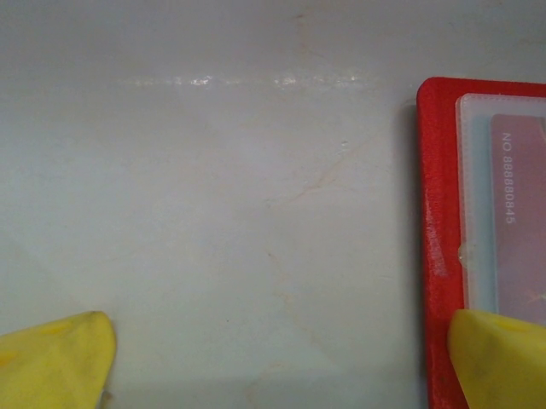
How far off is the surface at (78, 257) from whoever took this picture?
Estimated at 97 millimeters.
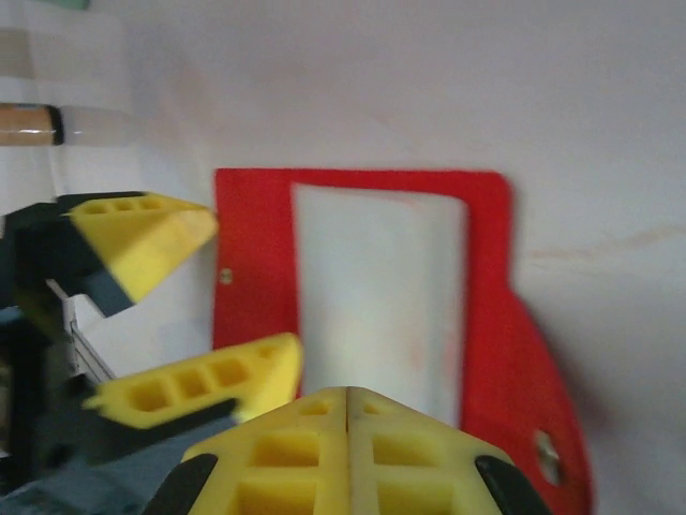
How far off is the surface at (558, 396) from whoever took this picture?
Estimated at 101 millimeters.
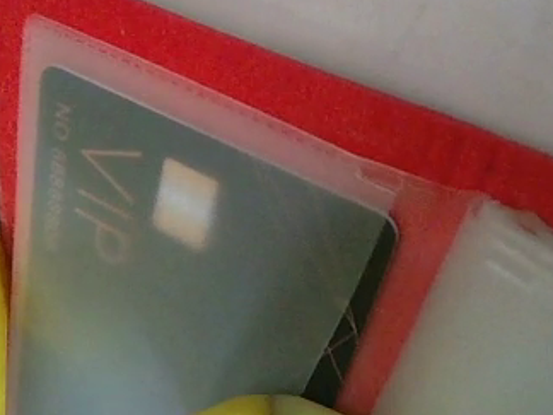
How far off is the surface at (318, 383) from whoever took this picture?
Estimated at 91 millimeters.
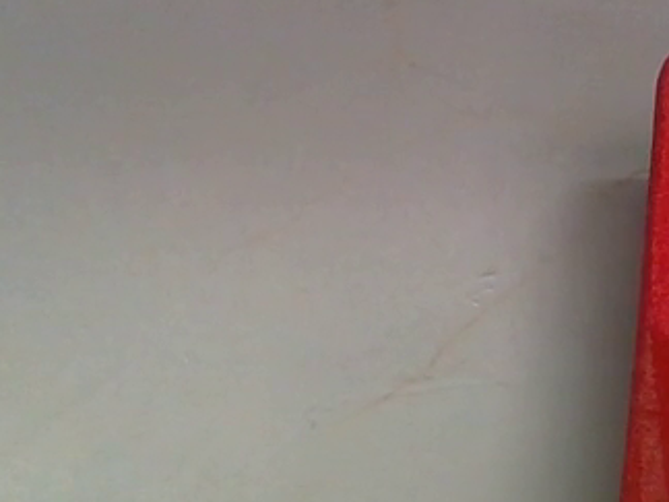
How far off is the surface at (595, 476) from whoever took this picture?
Estimated at 108 millimeters.
